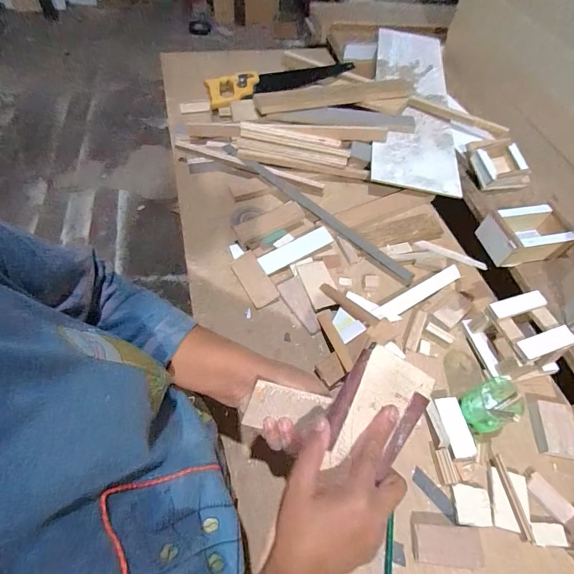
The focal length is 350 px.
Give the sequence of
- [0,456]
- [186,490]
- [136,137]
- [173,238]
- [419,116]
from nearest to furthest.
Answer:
1. [0,456]
2. [186,490]
3. [419,116]
4. [173,238]
5. [136,137]

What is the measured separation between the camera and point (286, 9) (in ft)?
7.485

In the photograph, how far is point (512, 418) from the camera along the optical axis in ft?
1.389

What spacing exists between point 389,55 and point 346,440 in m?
1.054

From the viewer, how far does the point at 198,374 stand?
13.95 inches

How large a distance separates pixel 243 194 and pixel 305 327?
322 mm

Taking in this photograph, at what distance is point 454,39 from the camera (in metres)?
1.015

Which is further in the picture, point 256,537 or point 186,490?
point 256,537

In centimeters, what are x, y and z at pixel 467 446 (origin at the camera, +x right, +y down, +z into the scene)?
(23.7, 21.0, 46.3)

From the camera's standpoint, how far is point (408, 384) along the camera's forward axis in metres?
0.334

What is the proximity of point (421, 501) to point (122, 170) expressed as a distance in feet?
6.476

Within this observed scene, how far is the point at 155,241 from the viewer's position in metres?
1.679

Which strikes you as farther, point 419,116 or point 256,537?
point 419,116

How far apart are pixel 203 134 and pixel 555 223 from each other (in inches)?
30.20

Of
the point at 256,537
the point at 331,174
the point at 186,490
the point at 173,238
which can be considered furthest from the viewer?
the point at 173,238

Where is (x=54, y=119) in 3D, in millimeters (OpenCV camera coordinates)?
(-1391, -1001, 2102)

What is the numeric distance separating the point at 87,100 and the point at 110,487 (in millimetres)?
2532

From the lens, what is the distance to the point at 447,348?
56.9cm

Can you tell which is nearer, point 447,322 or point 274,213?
point 447,322

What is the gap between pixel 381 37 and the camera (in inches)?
40.61

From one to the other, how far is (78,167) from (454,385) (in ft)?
7.010

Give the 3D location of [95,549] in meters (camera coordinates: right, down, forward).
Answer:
(-0.108, 0.149, 0.199)

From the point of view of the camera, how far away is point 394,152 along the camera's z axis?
787mm
